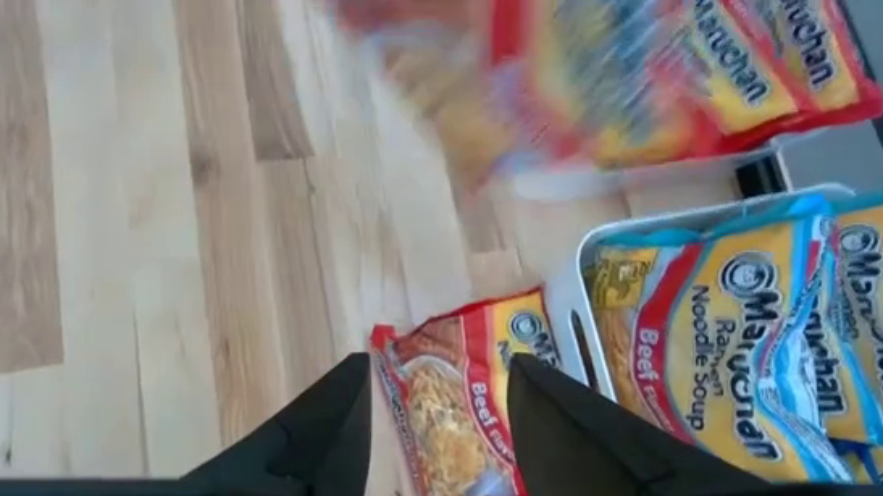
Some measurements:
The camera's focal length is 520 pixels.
Left or right: which way must the jaws travel to line up with the blue-banded packet @ (703, 294)?
right
How far forward until the jaws are level with the red Maruchan packet @ (441, 364)?
18.5 cm
Project the fingertip-to-blue-banded packet @ (703, 294) vector onto the approach axis: how long is it?
13.5 cm
